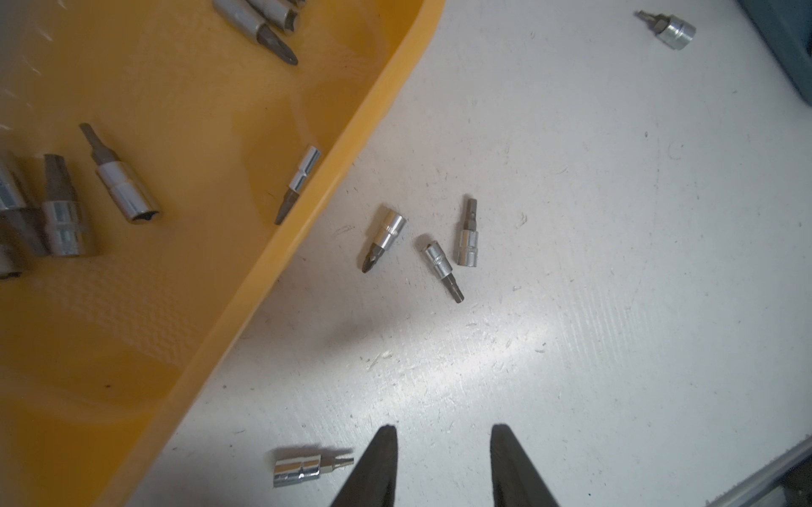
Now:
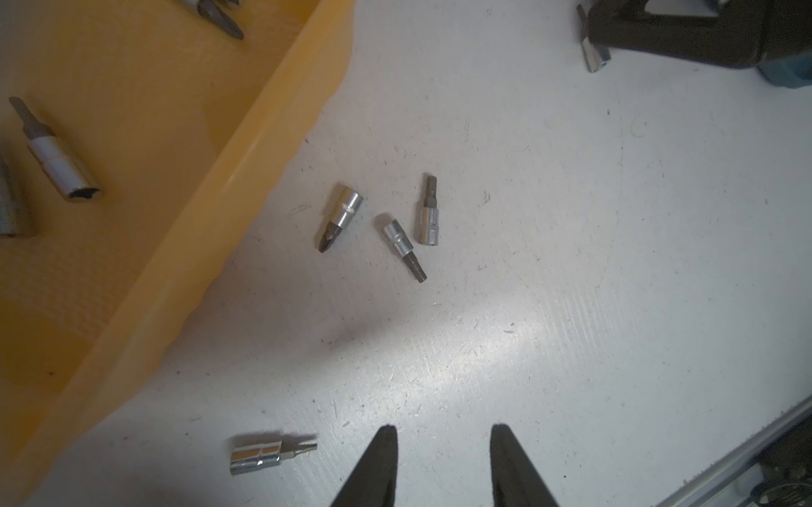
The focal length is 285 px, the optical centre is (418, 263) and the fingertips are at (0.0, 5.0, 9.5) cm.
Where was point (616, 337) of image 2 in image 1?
[644, 358]
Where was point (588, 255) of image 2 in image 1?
[621, 277]
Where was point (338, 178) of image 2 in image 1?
[382, 199]
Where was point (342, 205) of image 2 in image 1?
[386, 227]
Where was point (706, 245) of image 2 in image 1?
[737, 268]
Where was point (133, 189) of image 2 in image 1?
[188, 209]
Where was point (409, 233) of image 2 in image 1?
[448, 254]
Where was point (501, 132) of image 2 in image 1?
[541, 154]
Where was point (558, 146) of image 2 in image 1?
[596, 168]
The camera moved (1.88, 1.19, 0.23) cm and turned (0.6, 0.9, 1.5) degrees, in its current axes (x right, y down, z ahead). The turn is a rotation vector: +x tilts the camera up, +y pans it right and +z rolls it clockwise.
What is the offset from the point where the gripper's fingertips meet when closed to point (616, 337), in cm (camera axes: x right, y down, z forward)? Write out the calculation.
In image 1: (644, 358)
Lens distortion: small
With the camera's turn undone = (644, 358) rotated by (-0.6, -0.9, -1.5) degrees = (640, 354)
Parallax in x = 640 - 616 = 24 px
Pixels from centre = 640 - 418 = 222 px
Depth = (focal length × move right - pixels from centre × move ahead) / parallax = (285 × 1.88 - 222 × 0.23) / 24 = (535.8 - 51.06) / 24 = 484.74 / 24 = 20.2 cm
Right of the camera ≈ 14.0 cm
Down from the camera ≈ 4.9 cm
From the fingertips = (right, down, depth) - fingertips = (14.0, 4.9, 20.2) - (0.0, 5.0, 9.5) = (14.0, -0.1, 10.7) cm
Would closing now pinch that exact spot? no
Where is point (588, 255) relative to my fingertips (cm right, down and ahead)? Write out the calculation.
In image 1: (621, 277)
Lens distortion: small
With the camera's turn undone = (621, 277) rotated by (-0.6, -0.9, -1.5) degrees = (615, 275)
Parallax in x = 615 - 588 = 27 px
Pixels from centre = 615 - 418 = 197 px
Depth = (focal length × move right - pixels from centre × move ahead) / parallax = (285 × 1.88 - 197 × 0.23) / 27 = (535.8 - 45.31) / 27 = 490.49 / 27 = 18.2 cm
Right of the camera = (x - centre x) × depth / focal length = (588 - 418) × 18.2 / 285 = 10.9 cm
Down from the camera = (y - centre y) × depth / focal length = (255 - 263) × 18.2 / 285 = -0.5 cm
From the fingertips = (right, down, depth) - fingertips = (10.9, -0.5, 18.2) - (0.0, 5.0, 9.5) = (10.9, -5.5, 8.7) cm
Would closing now pinch that exact spot? no
